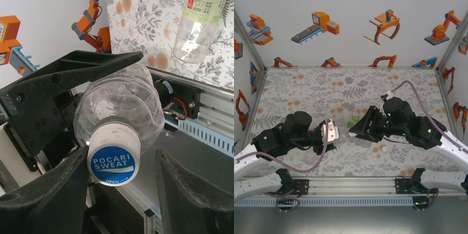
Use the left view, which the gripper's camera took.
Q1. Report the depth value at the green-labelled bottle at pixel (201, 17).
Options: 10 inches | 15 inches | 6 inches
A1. 15 inches

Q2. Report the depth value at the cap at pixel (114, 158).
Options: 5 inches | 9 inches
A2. 5 inches

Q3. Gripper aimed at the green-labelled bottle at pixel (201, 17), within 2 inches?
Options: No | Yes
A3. No

